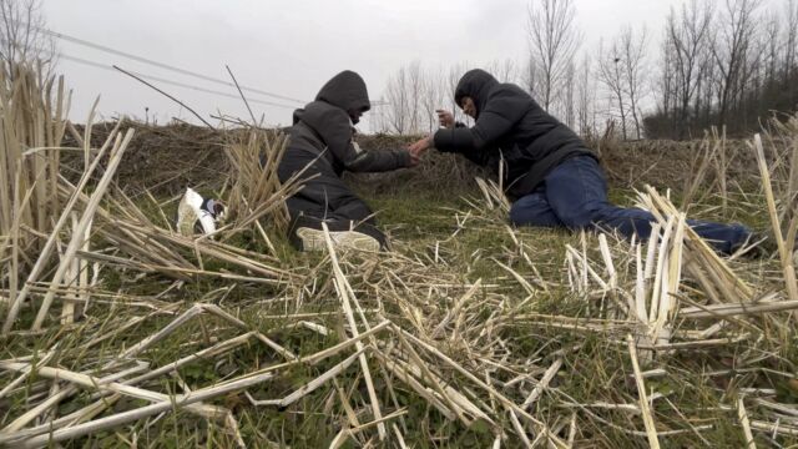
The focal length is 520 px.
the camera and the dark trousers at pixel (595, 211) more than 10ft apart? nope
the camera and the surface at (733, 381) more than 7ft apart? nope
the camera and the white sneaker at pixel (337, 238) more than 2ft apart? yep
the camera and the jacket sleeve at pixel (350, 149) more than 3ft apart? yep
